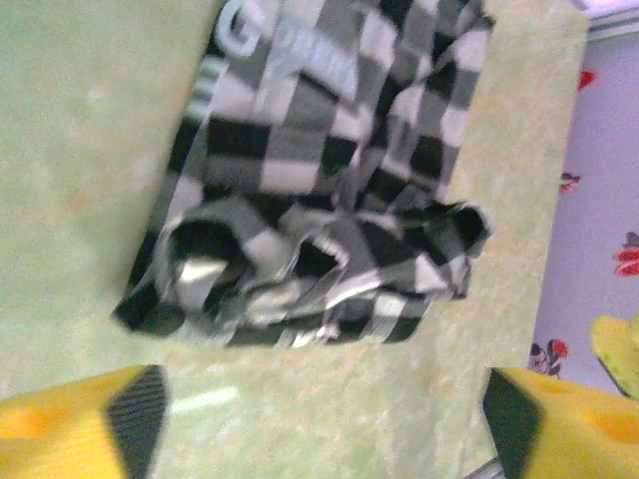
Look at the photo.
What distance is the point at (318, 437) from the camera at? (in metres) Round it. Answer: 0.37 metres
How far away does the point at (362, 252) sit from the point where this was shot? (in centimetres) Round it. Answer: 25 centimetres
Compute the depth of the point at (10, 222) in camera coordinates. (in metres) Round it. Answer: 0.20 metres
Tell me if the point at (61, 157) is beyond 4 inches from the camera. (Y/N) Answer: Y
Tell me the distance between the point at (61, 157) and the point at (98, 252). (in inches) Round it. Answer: 2 inches
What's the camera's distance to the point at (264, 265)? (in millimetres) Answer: 208 millimetres
